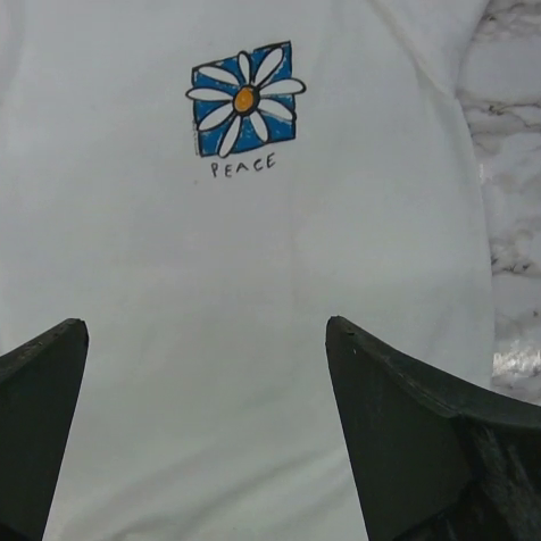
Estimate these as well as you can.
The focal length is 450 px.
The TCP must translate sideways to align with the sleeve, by 14.3 cm to the right.
